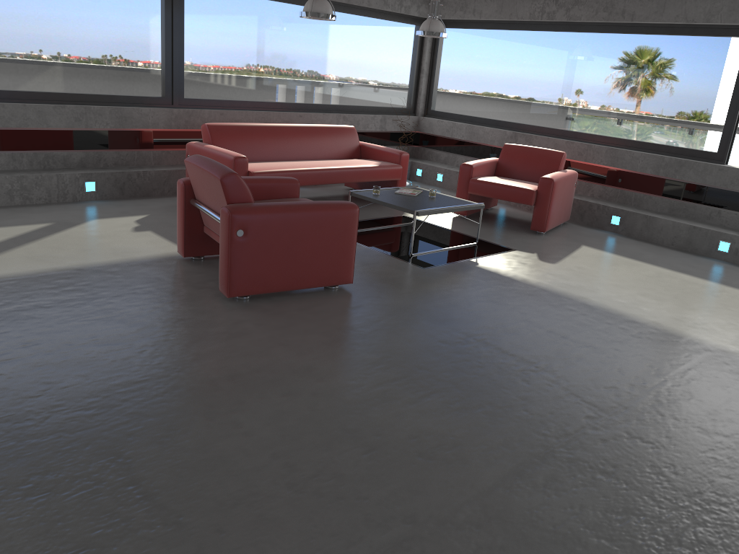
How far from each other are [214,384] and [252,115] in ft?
18.8

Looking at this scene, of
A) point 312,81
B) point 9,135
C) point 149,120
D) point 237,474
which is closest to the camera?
point 237,474

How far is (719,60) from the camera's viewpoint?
23.9 ft

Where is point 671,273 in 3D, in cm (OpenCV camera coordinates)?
(298, -4, 631)

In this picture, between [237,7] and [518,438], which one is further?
[237,7]

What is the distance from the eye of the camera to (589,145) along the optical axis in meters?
8.36

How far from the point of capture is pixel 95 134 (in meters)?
7.07

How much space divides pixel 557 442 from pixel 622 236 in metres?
5.20

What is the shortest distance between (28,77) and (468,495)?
6.31 metres

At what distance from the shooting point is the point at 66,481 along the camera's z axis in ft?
8.19

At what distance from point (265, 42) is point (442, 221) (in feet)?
11.0

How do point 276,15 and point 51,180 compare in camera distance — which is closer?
point 51,180

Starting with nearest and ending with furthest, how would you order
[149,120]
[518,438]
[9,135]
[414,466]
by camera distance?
[414,466], [518,438], [9,135], [149,120]

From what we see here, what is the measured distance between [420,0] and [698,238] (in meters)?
5.41

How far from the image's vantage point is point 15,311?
13.1 feet

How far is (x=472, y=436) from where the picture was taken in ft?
10.1

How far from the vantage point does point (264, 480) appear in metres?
2.62

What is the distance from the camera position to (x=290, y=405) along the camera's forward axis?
10.5ft

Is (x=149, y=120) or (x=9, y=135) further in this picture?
(x=149, y=120)

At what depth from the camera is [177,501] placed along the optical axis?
2445mm

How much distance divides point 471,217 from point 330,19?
2840 mm

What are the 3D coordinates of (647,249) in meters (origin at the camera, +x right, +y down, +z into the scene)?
(3.11, -0.30, 7.16)

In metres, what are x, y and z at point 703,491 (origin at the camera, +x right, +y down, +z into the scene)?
(1.48, 0.95, 2.83)
